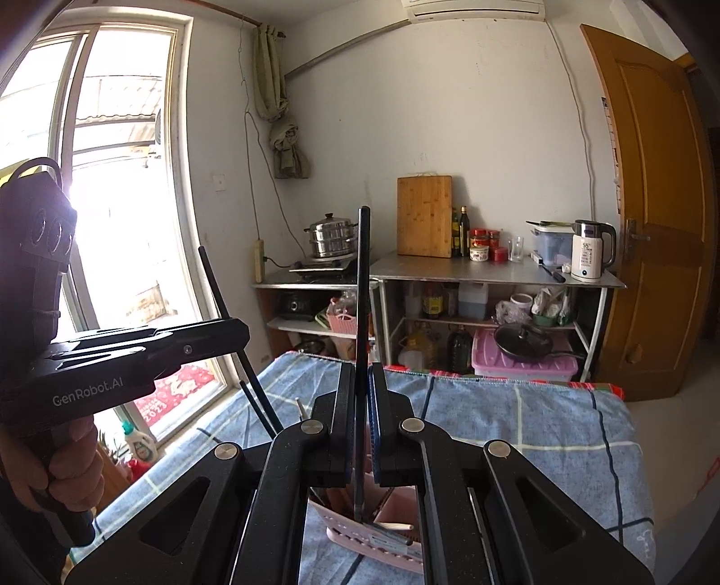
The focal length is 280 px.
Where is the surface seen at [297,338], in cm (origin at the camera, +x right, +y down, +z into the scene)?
(-39.0, 23.0, 173.3)

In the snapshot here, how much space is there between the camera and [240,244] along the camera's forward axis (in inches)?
53.97

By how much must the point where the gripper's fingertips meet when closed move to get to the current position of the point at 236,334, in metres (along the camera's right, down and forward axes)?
(-0.068, -0.019, 0.013)

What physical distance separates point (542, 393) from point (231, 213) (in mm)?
1483

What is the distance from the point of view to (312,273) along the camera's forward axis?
1357 mm

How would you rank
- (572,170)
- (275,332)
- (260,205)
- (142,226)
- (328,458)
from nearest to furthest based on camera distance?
(328,458)
(572,170)
(260,205)
(275,332)
(142,226)

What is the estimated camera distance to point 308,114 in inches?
58.05

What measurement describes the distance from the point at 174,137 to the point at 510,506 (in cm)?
157.7

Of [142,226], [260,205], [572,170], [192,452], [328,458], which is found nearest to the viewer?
[328,458]

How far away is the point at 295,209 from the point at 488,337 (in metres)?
1.411

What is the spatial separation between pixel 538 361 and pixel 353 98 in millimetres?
1744

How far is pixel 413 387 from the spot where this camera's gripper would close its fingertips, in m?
0.409

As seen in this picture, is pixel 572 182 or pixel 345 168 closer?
pixel 572 182

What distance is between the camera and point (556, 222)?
103.5 centimetres

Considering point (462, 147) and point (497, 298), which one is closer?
point (462, 147)

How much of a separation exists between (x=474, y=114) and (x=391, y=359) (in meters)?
1.393

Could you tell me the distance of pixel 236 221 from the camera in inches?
52.55

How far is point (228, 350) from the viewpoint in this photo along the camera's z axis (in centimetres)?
13.7

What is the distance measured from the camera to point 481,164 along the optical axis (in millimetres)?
1224

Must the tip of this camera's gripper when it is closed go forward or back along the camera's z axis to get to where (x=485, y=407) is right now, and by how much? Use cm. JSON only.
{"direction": "forward", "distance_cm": 28.5}

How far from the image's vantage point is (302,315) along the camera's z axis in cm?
154.8

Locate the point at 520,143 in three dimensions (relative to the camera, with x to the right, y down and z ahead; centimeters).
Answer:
(84.4, -82.7, 108.5)

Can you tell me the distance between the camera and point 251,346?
151.2cm

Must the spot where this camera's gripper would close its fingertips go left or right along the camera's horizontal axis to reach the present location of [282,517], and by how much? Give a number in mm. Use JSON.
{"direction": "left", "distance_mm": 18}

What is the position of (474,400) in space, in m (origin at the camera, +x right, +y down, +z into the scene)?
(0.201, 0.171, 0.432)

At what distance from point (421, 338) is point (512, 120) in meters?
1.335

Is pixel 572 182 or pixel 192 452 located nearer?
pixel 192 452
